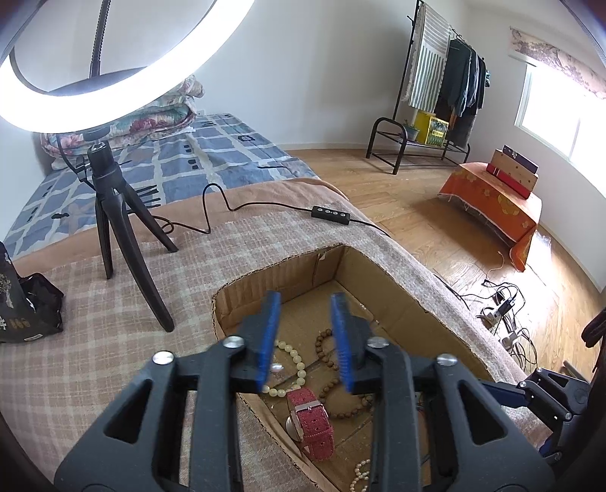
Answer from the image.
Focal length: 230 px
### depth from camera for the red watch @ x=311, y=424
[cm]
11.9

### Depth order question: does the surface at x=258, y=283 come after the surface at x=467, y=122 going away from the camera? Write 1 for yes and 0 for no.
0

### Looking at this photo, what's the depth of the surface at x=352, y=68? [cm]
144.3

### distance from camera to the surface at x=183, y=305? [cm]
24.2

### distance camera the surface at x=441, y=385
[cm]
5.2

